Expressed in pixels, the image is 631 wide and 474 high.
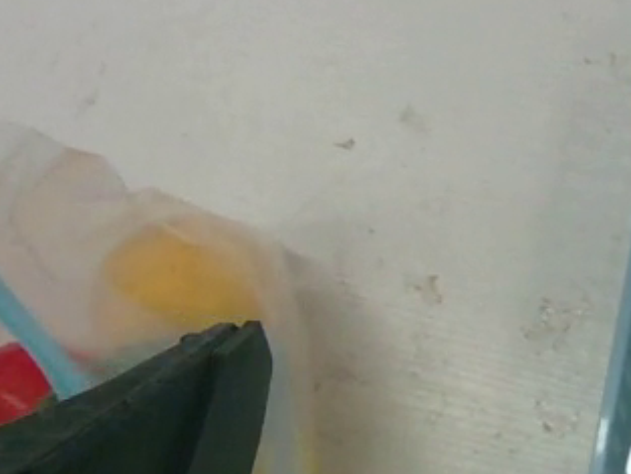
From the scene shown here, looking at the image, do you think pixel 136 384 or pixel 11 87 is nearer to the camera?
pixel 136 384

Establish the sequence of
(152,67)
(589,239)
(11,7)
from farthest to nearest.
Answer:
(11,7)
(152,67)
(589,239)

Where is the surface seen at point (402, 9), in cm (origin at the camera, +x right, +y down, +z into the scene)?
(5.1, -13.1, 50.5)

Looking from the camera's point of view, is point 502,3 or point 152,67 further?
point 152,67

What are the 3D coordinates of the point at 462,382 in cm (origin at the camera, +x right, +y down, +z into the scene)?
(7.3, 7.1, 42.7)

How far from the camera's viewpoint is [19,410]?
358 millimetres

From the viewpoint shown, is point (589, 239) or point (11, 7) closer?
point (589, 239)

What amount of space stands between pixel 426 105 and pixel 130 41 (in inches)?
7.43

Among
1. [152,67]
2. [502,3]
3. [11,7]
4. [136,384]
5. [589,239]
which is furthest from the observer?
[11,7]

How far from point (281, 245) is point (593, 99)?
18.4cm

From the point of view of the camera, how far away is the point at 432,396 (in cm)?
43.0

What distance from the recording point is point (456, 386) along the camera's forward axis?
0.428m

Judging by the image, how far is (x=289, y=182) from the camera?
49.3 centimetres

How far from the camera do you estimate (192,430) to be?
0.405 feet

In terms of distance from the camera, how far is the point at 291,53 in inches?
20.41

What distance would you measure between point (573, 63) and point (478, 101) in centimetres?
5.6

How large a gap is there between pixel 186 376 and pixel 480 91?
0.378 m

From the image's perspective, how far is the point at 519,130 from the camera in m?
0.459

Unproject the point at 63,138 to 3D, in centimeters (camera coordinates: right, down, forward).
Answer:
(-13.9, -5.7, 54.8)

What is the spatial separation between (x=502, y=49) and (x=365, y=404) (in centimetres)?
20.6

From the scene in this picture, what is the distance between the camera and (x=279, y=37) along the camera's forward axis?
1.722 ft

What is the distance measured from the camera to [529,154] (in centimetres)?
45.2

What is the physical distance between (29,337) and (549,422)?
0.862 feet
